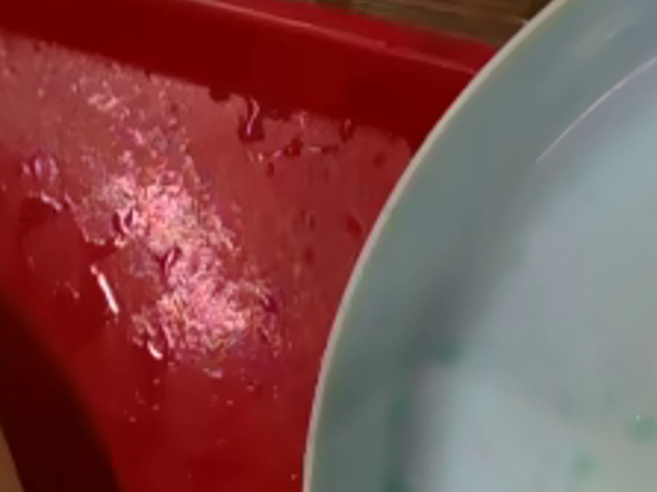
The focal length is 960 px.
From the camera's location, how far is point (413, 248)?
13.6 cm

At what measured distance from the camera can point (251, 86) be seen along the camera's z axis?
174 mm

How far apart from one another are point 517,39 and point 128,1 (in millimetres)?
80

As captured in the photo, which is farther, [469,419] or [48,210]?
[48,210]

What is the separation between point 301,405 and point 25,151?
75 mm

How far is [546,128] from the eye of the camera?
0.133 m

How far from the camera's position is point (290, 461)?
0.166 meters

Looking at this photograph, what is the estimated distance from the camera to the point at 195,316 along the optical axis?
17.5 centimetres

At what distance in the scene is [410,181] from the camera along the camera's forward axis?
130mm

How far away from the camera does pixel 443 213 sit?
0.135 m

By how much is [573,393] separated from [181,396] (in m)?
0.072

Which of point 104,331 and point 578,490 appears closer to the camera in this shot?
point 578,490

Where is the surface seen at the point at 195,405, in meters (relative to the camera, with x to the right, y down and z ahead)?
(-0.024, 0.029, 0.173)

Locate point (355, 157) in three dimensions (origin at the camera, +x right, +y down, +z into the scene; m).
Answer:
(0.005, -0.015, 0.168)

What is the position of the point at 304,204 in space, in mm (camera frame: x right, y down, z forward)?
(-4, -7, 170)

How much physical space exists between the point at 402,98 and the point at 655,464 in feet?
0.231

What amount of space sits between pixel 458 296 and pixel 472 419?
0.77 inches

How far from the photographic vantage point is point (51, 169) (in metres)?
0.188

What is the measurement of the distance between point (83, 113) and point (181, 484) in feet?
0.239

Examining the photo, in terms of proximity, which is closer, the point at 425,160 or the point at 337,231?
the point at 425,160

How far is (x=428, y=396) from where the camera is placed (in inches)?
5.72
